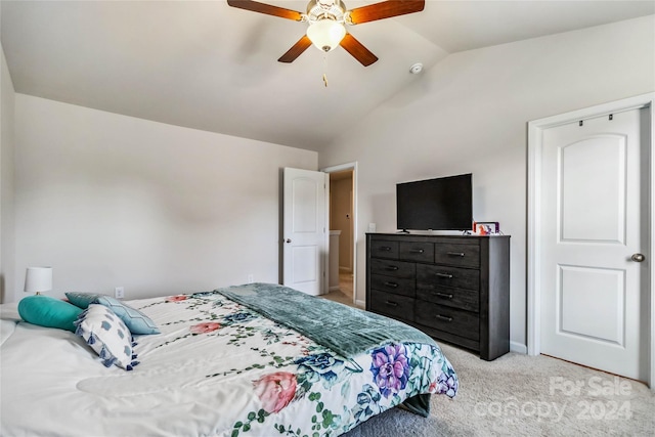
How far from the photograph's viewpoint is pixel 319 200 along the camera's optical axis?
15.8 ft

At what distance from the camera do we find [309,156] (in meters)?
4.94

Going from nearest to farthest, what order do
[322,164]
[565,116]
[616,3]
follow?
[616,3]
[565,116]
[322,164]

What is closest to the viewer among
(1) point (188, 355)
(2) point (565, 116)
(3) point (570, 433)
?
(1) point (188, 355)

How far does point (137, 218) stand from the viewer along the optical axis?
11.2 feet

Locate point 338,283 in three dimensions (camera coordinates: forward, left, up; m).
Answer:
(5.37, -0.19, -1.17)

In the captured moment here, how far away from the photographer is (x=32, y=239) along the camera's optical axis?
285 cm

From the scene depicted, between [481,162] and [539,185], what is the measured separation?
55cm

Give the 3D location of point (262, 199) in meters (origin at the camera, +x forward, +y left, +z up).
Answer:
(4.40, 0.95, 0.29)

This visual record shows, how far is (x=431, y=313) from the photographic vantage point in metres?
2.91

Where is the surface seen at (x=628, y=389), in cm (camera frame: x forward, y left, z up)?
(206, -207, -117)

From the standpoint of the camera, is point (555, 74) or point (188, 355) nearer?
point (188, 355)

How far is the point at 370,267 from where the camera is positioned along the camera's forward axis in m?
3.54

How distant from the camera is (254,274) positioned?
14.0 ft

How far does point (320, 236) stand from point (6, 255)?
3.45 meters

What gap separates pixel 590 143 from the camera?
2.42m

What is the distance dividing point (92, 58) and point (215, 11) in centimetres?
117

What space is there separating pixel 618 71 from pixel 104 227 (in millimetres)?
4806

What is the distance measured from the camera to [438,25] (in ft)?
8.88

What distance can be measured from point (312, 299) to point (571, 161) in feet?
7.97

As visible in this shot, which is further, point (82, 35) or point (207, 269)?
point (207, 269)

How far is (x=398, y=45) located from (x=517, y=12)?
102 cm

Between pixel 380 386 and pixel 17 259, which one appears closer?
pixel 380 386
